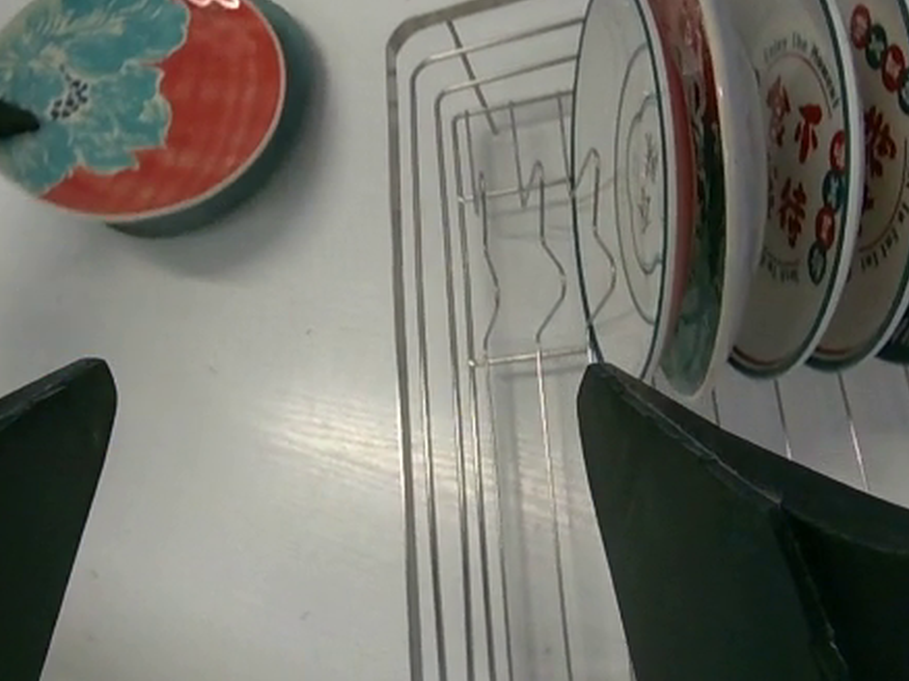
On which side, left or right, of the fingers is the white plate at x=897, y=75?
That's right.
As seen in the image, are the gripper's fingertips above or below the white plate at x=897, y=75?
In the image, the gripper's fingertips are below the white plate at x=897, y=75.
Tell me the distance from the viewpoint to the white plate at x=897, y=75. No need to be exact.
The camera is 279 mm from the white plate at x=897, y=75.
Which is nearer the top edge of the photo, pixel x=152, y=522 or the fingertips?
The fingertips are nearer the top of the photo than pixel x=152, y=522.
